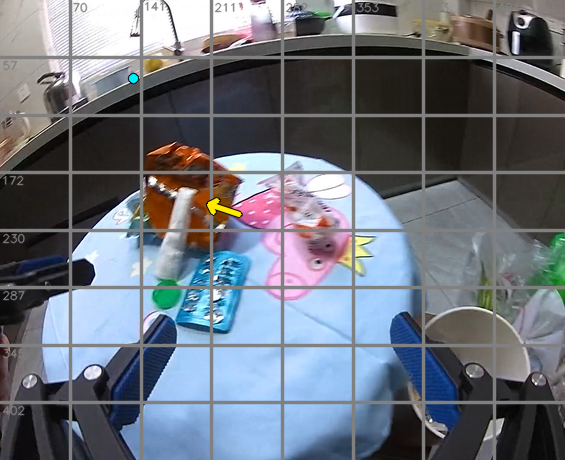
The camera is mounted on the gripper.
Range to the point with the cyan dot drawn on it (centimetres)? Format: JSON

{"value_cm": 106.4}

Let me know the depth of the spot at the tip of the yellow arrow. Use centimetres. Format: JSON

{"value_cm": 31.4}

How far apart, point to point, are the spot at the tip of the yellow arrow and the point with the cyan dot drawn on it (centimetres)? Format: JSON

{"value_cm": 127.9}

